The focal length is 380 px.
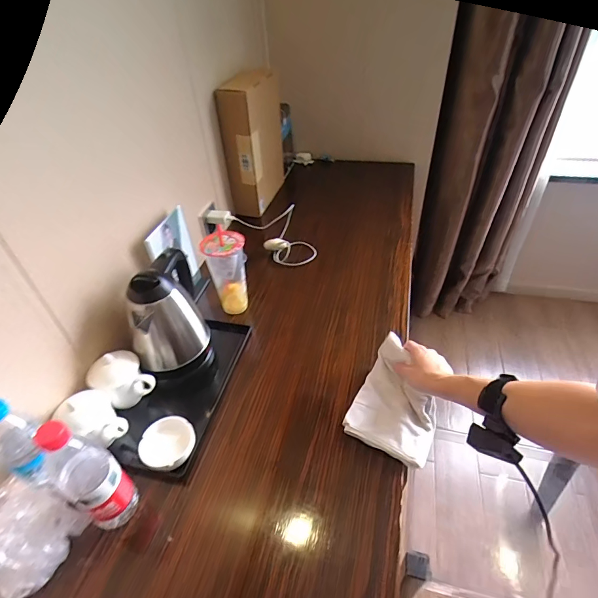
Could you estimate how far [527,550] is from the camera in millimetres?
1209

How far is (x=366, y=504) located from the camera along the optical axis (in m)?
0.573

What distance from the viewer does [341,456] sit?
633 millimetres

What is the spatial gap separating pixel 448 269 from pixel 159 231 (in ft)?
4.387

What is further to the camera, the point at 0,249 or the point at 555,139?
the point at 555,139

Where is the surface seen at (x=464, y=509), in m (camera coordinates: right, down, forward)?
(0.559, 0.709, 1.289)

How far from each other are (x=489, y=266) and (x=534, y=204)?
1.041 ft

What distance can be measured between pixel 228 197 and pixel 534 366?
1653 millimetres

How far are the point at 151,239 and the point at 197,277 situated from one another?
0.217 m

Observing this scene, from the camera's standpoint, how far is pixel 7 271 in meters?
0.507

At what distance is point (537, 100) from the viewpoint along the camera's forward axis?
1320 mm

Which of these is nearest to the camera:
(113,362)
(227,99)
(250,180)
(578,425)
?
(578,425)

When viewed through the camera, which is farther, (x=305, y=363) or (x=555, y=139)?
(x=555, y=139)

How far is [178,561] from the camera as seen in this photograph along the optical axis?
52.0 cm

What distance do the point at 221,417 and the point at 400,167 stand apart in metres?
1.163

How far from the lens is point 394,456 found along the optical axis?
61.0cm

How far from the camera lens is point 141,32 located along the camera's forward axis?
2.692ft

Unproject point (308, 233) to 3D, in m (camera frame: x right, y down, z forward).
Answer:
(0.035, -0.241, 1.402)

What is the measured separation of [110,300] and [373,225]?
844 millimetres

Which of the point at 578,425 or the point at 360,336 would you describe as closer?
the point at 578,425

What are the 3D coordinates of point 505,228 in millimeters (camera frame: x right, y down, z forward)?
(910, -313, 1686)

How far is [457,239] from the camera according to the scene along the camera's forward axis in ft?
5.203

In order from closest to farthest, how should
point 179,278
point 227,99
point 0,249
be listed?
1. point 0,249
2. point 179,278
3. point 227,99
